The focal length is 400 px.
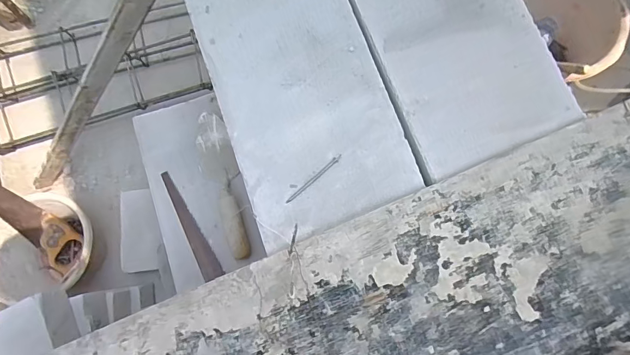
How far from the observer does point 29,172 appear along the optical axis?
1086 mm

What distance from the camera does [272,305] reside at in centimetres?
42.4

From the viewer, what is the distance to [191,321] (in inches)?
16.57

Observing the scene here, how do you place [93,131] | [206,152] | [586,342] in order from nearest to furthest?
[586,342] → [206,152] → [93,131]

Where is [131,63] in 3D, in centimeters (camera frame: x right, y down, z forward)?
(-48.8, -30.3, 106.7)

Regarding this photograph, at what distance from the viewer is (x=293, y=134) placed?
0.48 meters

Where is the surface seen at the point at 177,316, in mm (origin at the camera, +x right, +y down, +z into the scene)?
(-144, 146, 422)

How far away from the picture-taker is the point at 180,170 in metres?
0.77

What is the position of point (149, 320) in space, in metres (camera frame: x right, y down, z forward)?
(-0.174, 0.149, 0.421)

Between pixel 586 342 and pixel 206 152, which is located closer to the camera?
pixel 586 342

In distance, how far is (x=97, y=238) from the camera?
103.9 centimetres

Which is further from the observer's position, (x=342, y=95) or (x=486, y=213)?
(x=342, y=95)

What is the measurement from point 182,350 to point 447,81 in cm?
42.2

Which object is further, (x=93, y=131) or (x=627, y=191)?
(x=93, y=131)

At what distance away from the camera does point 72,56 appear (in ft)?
3.59

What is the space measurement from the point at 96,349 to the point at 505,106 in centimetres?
52.9

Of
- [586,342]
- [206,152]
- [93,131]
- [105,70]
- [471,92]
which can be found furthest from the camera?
[93,131]

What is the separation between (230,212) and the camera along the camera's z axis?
0.71 m

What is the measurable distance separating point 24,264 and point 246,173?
31.56 inches

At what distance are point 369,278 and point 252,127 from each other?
8.60 inches

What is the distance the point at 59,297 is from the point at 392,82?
2.457ft

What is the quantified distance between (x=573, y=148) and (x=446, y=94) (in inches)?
5.93

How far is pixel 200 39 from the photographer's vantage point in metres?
0.51
